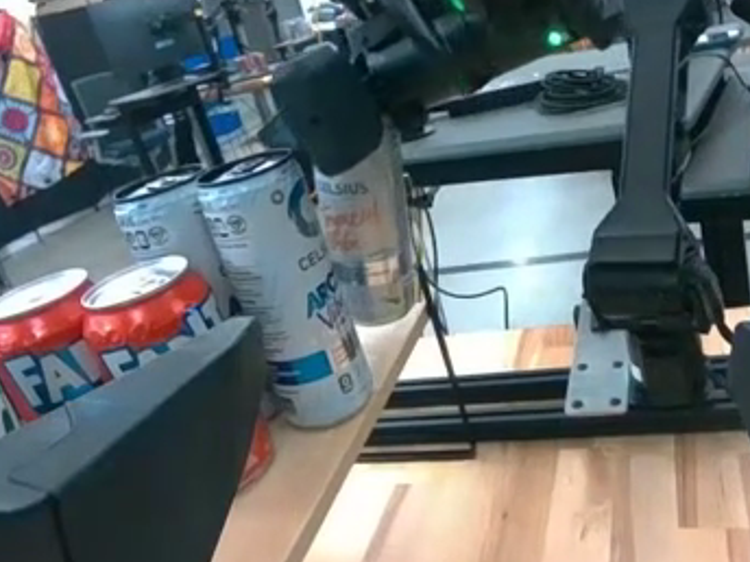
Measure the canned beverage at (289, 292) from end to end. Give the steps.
Physical size ≈ 15.8 cm
Opposite edges: (240, 160), (338, 422)
Size in the image = √((338 - 240)² + (422 - 160)²) = 280 px
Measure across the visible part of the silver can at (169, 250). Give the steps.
Physical size ≈ 4.4 cm
Opposite edges: (135, 259), (211, 240)
Size in the image = √((211 - 135)² + (259 - 240)²) = 78 px
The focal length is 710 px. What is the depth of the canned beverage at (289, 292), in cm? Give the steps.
Distance from the camera = focal length × physical size / size in the image = 710 × 15.8 / 280 = 40.1 cm
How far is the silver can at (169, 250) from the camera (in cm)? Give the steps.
Distance from the camera = focal length × physical size / size in the image = 710 × 4.4 / 78 = 40.1 cm
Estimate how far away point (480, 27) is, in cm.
34.7
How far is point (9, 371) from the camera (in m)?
0.359
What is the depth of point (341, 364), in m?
0.403
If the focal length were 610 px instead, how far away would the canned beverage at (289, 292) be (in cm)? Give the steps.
Distance from the camera = focal length × physical size / size in the image = 610 × 15.8 / 280 = 34.4 cm
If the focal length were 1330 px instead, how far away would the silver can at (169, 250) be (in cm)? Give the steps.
Distance from the camera = focal length × physical size / size in the image = 1330 × 4.4 / 78 = 75.0 cm
